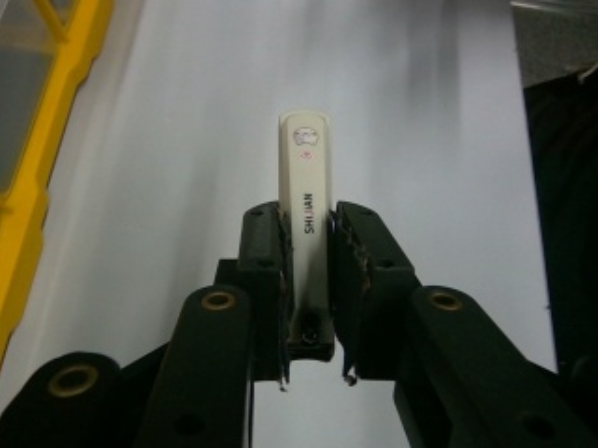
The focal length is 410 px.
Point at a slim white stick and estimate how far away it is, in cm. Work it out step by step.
Position in the image: (305, 191)
Opposite edges: (303, 110), (308, 359)
Size in pixels = √((308 − 303)² + (359 − 110)²) = 249 px
True size ≈ 5.8 cm
Depth = focal length × true size / size in pixels = 410 × 5.8 / 249 = 9.6 cm
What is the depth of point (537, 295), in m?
0.255
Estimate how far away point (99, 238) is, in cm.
25.3
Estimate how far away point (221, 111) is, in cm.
28.7
